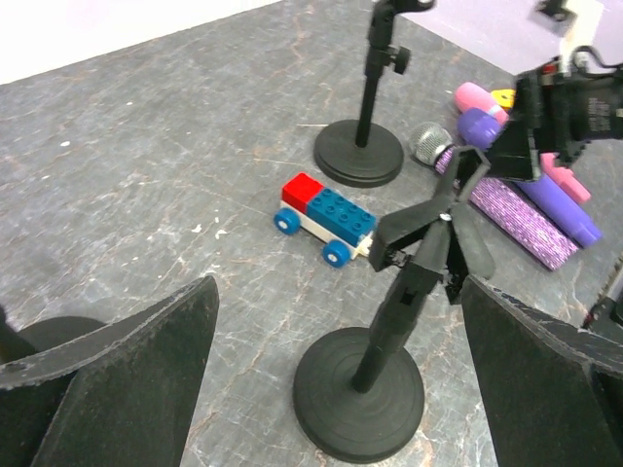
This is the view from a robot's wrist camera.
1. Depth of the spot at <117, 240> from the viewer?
I'd say 16.9 inches.
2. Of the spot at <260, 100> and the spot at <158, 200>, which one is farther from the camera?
Farther: the spot at <260, 100>
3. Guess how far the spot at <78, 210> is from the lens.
Depth: 17.7 inches.
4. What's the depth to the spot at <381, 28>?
Approximately 15.7 inches.
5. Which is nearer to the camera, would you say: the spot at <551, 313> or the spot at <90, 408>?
The closer one is the spot at <90, 408>.
